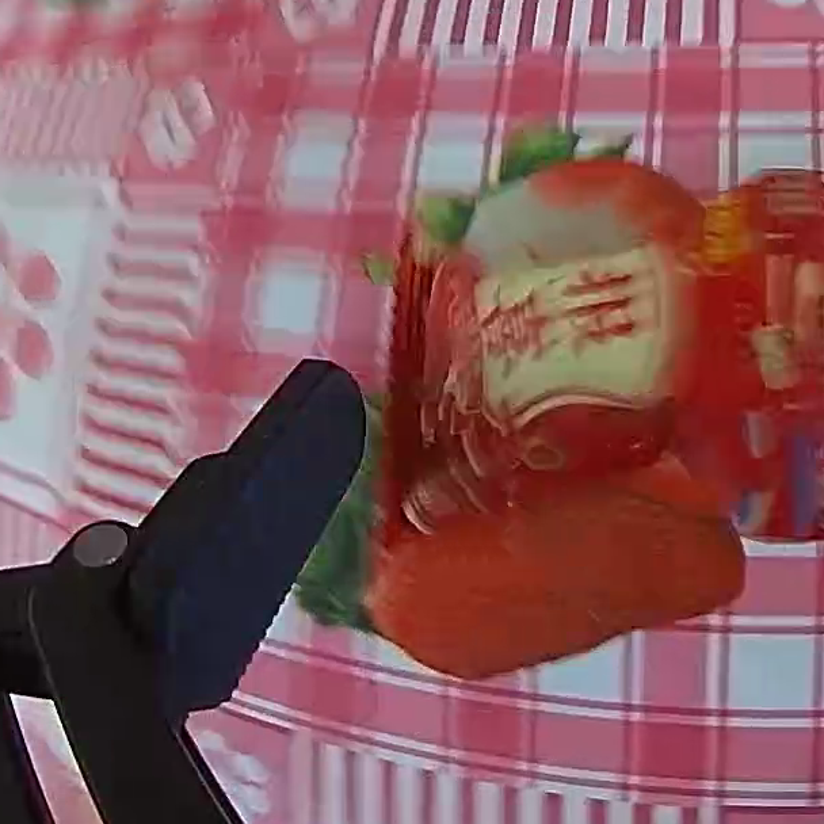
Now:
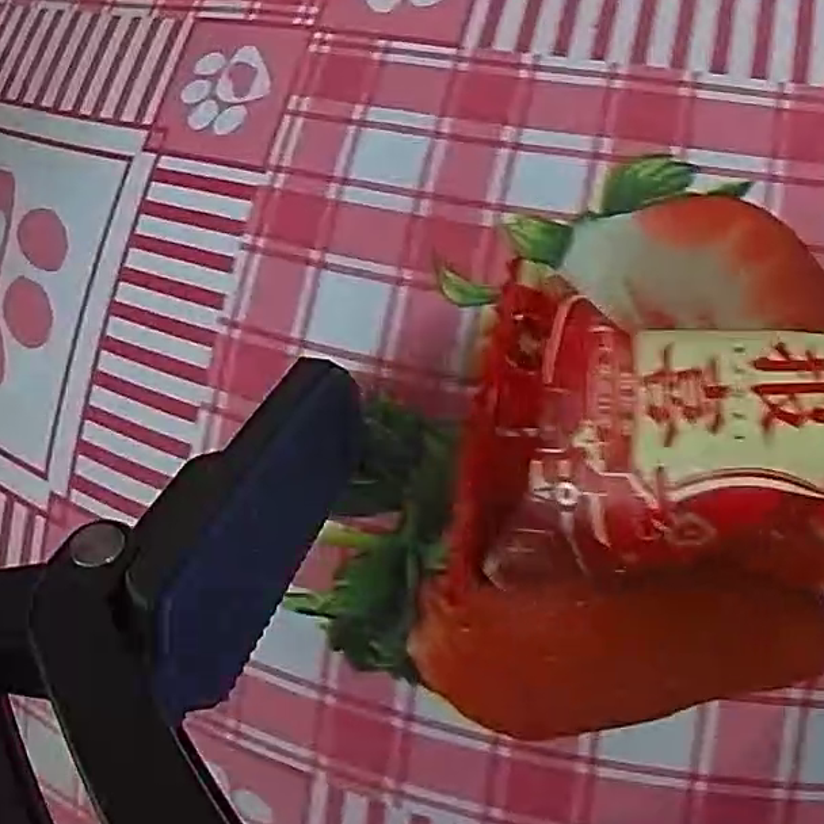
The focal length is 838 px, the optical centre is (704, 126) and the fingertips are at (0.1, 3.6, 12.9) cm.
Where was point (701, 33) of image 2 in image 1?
[580, 9]
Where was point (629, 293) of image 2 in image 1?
[530, 256]
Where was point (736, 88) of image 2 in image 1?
[614, 55]
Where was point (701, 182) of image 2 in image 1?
[586, 146]
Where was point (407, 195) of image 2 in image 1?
[332, 196]
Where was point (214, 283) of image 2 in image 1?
[180, 297]
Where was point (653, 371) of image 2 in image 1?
[491, 311]
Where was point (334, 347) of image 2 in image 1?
[281, 338]
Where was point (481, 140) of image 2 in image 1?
[392, 137]
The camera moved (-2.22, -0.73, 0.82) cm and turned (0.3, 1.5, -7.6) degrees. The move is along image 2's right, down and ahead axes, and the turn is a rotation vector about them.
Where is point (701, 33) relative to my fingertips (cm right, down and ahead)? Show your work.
Match in image 1: (580, 9)
Lens distortion: small
Corrected for the turn = (580, 9) rotated by (-0.3, -1.5, 7.6) degrees = (574, -4)
Disparity in x = 574 − 701 = -127 px
Pixels from centre = 574 − 704 = -130 px
Depth = (focal length × move right − pixels from centre × move ahead) ÷ disparity = (838 × (-2.22) − (-130) × 0.82) ÷ (-127) = (-1860.36 − (-106.6)) ÷ (-127) = -1753.76 ÷ (-127) = 13.8 cm
Right of the camera = (x − centre x) × depth ÷ focal length = (701 − 704) × 13.8 ÷ 838 = 0.0 cm
Down from the camera = (y − centre y) × depth ÷ focal length = (33 − 126) × 13.8 ÷ 838 = -1.5 cm
Offset = (right, down, depth) − fingertips = (0.0, -1.5, 13.8) − (0.1, 3.6, 12.9) = (-0.1, -5.1, 0.9) cm
Would closing now pinch that exact spot? no
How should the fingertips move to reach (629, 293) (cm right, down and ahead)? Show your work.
Match in image 1: (530, 256)
Lens distortion: small
Corrected for the turn = (530, 256) rotated by (-0.3, -1.5, 7.6) degrees = (491, 235)
Disparity in x = 491 − 629 = -138 px
Pixels from centre = 491 − 704 = -213 px
Depth = (focal length × move right − pixels from centre × move ahead) ÷ disparity = (838 × (-2.22) − (-213) × 0.82) ÷ (-138) = (-1860.36 − (-174.66)) ÷ (-138) = -1685.7 ÷ (-138) = 12.2 cm
Right of the camera = (x − centre x) × depth ÷ focal length = (629 − 704) × 12.2 ÷ 838 = -1.1 cm
Down from the camera = (y − centre y) × depth ÷ focal length = (293 − 126) × 12.2 ÷ 838 = 2.4 cm
Offset = (right, down, depth) − fingertips = (-1.1, 2.4, 12.2) − (0.1, 3.6, 12.9) = (-1.2, -1.2, -0.7) cm
Would closing now pinch that exact spot? maybe
